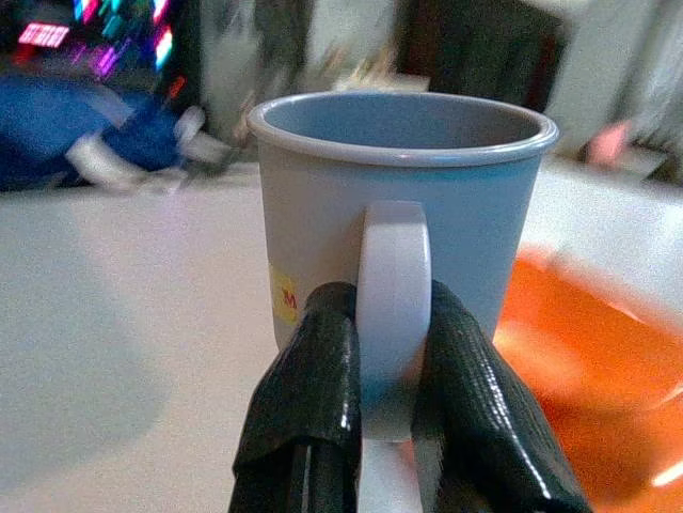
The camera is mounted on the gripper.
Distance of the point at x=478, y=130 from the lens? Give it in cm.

~14.2 cm

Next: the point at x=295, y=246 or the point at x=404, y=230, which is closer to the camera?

The point at x=404, y=230

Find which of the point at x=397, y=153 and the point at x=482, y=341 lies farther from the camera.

The point at x=397, y=153

